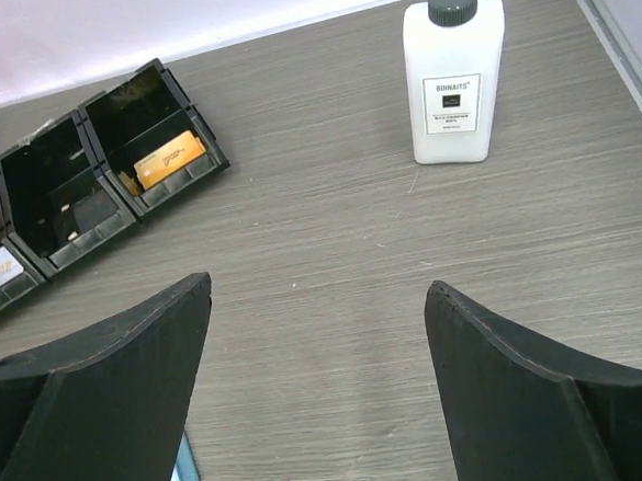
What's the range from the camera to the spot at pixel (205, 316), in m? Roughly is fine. Roughly 0.15 m from the viewpoint.
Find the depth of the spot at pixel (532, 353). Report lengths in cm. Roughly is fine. Roughly 8 cm from the viewpoint.
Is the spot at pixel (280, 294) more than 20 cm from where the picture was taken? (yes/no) Yes
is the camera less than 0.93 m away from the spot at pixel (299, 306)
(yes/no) Yes
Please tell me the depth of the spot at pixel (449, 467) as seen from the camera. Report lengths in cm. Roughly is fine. Its depth is about 33 cm.
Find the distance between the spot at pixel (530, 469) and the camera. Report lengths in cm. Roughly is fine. Maybe 8 cm.
